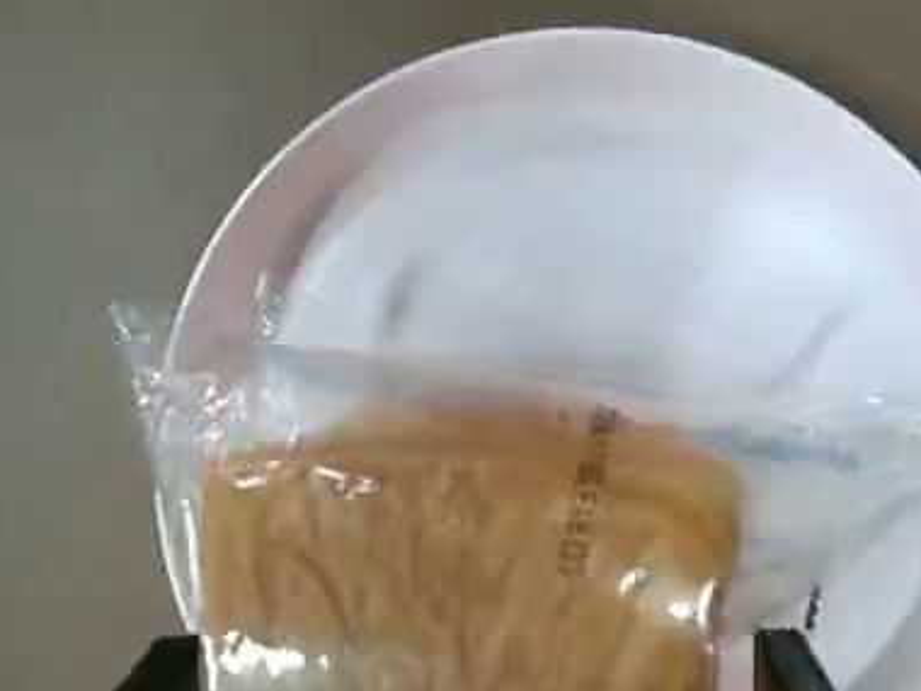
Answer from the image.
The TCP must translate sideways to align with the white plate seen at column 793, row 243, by 61 millimetres to the right.
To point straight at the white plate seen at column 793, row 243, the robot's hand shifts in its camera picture up.
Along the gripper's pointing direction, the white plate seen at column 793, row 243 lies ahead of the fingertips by 47 millimetres.
